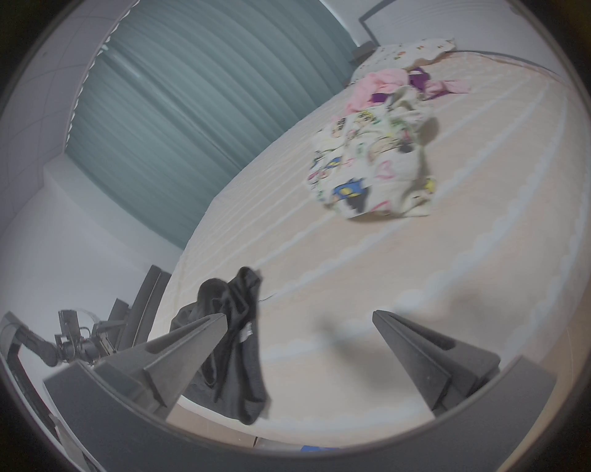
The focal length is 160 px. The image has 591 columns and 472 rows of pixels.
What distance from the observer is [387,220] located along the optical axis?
164 millimetres

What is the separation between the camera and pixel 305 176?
358mm

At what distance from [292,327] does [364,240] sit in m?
0.125

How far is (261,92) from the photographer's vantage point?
3.567ft

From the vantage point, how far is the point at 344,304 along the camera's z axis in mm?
142

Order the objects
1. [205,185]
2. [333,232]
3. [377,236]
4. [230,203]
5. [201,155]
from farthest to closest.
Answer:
[205,185], [201,155], [230,203], [333,232], [377,236]

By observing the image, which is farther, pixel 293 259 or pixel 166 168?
pixel 166 168

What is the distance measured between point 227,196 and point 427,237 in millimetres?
981

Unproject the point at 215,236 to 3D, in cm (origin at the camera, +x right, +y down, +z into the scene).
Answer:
(-29.4, 0.0, 55.4)

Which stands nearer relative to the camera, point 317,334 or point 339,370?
point 339,370

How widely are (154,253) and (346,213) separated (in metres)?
2.568

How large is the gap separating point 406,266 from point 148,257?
2593 mm

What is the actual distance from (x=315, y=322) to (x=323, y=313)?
1.2cm

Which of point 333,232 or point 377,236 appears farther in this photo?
point 333,232

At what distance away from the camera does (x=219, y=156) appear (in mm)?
1425

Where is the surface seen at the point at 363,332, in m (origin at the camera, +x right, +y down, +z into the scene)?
(0.057, 0.080, 0.115)

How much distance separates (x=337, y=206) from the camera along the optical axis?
193 mm

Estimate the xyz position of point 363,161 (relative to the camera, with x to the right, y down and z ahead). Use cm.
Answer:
(8.1, -8.9, 17.0)

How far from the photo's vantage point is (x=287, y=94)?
1.124 m

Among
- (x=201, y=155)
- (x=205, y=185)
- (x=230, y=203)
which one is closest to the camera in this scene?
(x=230, y=203)

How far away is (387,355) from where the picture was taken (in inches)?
3.65

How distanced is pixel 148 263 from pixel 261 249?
2338 mm

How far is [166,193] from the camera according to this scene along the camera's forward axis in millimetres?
1582
